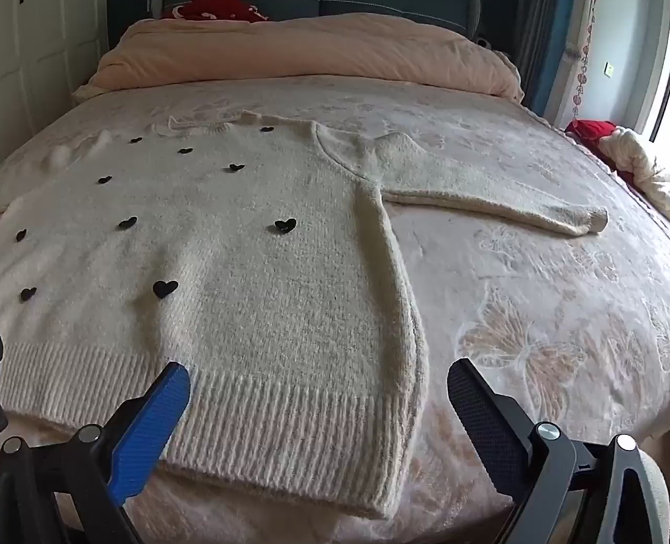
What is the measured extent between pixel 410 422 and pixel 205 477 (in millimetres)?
120

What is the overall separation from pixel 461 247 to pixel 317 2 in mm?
1782

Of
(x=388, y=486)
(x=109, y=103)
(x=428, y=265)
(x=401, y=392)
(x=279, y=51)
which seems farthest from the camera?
(x=279, y=51)

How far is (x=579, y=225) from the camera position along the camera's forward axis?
37.7 cm

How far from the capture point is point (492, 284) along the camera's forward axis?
27.7 centimetres

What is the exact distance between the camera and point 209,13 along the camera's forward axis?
3.087 ft

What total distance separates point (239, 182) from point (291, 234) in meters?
0.115

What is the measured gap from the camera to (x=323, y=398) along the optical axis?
0.580 ft

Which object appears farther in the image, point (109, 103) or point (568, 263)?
point (109, 103)

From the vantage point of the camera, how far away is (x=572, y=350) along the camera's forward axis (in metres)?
0.227

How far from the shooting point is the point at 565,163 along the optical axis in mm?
661

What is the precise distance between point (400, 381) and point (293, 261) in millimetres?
129

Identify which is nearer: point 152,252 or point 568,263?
point 152,252

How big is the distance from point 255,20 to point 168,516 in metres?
1.550

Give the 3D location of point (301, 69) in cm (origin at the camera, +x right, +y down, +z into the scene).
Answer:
(-9.8, -64.2, 87.0)

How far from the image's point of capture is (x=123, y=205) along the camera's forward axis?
297 millimetres

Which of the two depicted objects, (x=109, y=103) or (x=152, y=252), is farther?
(x=109, y=103)

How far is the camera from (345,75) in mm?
931

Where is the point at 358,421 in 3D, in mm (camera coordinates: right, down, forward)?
(14, 84, 167)

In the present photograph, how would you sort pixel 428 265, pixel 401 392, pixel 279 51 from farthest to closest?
pixel 279 51 > pixel 428 265 > pixel 401 392

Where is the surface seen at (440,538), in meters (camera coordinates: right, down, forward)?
(0.067, 0.160, 0.136)

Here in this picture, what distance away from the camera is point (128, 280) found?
0.731 feet

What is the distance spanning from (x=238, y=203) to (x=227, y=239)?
59 mm
